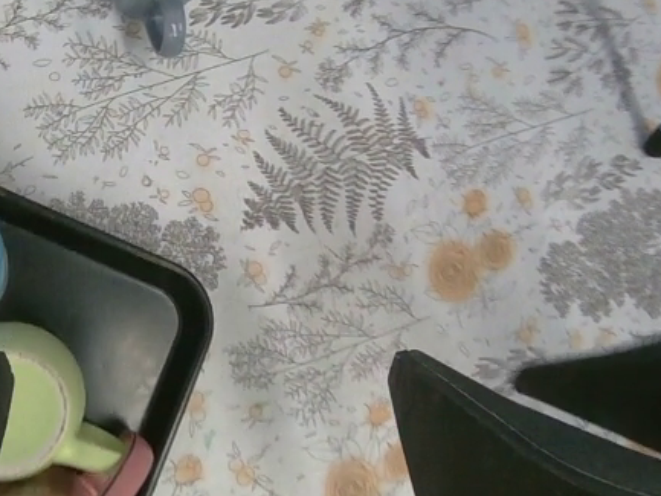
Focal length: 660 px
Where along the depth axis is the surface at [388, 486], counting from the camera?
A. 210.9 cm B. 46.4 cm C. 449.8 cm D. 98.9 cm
B
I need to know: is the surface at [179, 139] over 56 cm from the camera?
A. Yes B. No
B
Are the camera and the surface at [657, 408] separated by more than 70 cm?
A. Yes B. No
B
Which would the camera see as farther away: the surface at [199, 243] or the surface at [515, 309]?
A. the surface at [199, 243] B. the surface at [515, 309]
B
